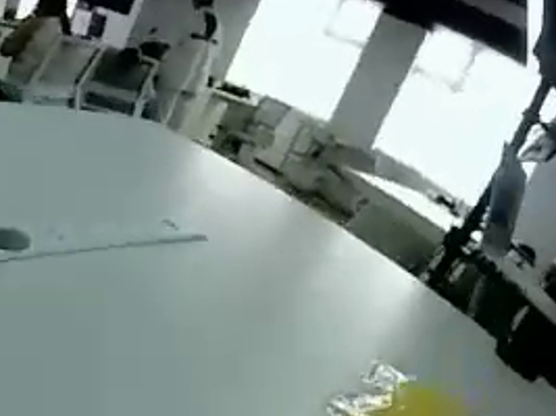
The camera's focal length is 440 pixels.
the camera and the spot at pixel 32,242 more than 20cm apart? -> yes
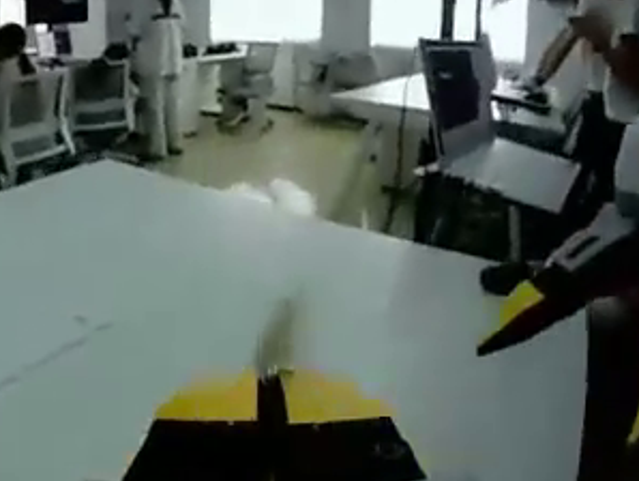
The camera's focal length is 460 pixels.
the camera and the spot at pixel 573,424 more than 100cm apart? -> no
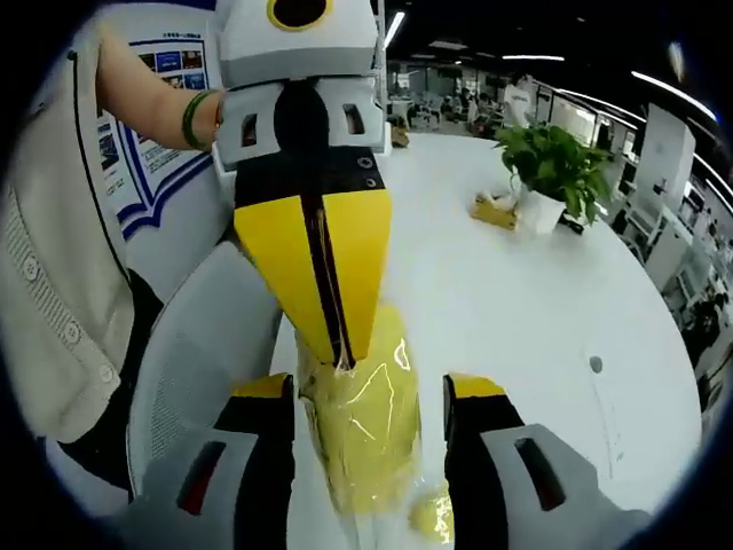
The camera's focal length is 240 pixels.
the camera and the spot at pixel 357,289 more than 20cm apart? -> no
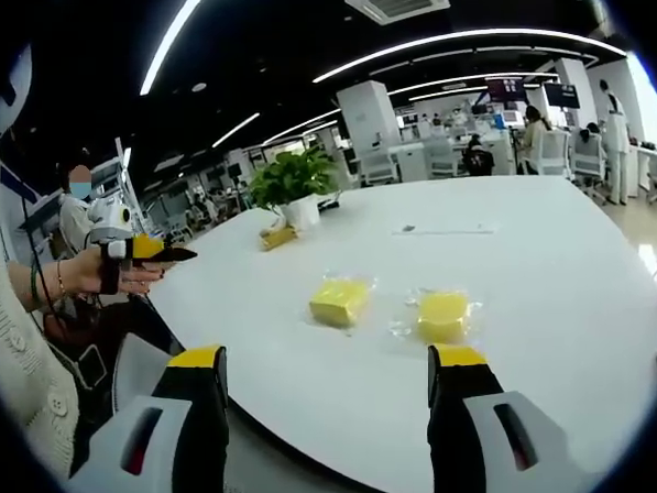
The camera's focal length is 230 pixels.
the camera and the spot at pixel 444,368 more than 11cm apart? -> no
